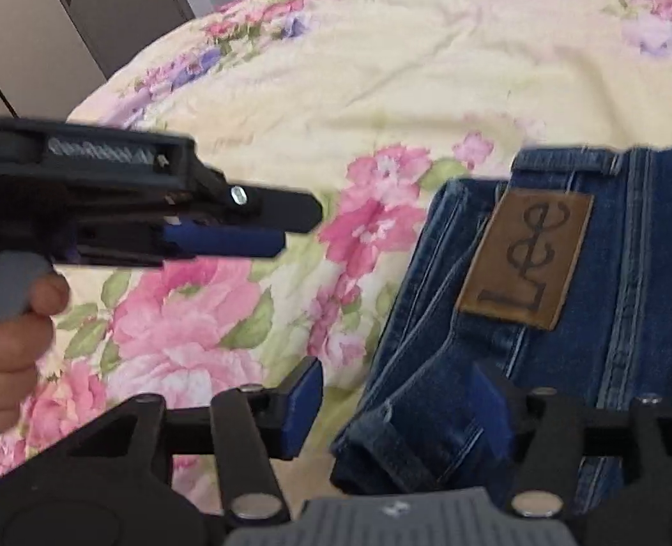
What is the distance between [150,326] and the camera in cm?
35.8

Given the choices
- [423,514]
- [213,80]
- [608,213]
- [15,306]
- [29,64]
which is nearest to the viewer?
[423,514]

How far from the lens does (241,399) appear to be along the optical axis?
0.095 meters

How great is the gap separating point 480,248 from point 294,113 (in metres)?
0.311

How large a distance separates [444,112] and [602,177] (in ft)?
0.629

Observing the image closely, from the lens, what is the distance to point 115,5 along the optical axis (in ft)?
7.026

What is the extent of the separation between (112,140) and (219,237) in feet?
0.296

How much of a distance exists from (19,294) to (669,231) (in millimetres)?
294

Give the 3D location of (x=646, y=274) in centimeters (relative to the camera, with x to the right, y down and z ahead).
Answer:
(13.9, 0.2, 18.4)

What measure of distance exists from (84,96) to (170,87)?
1.332 meters

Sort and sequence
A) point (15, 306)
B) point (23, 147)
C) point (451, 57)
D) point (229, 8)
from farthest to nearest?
point (229, 8) > point (451, 57) > point (15, 306) > point (23, 147)

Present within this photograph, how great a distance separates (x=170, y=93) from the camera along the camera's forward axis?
682mm

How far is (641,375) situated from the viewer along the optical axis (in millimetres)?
167

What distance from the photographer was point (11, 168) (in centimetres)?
13.0

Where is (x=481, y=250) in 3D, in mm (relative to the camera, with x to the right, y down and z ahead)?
(72, -11, 232)

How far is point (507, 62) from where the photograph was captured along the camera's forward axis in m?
0.399

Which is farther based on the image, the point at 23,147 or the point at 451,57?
the point at 451,57

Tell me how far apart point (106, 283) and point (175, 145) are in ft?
1.023

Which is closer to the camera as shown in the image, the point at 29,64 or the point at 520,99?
the point at 520,99

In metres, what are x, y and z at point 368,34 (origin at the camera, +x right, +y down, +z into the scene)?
(0.035, -0.299, 0.551)

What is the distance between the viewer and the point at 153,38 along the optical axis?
2397 mm

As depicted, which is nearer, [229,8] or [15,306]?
[15,306]

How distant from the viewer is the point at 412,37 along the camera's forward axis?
1.644 feet
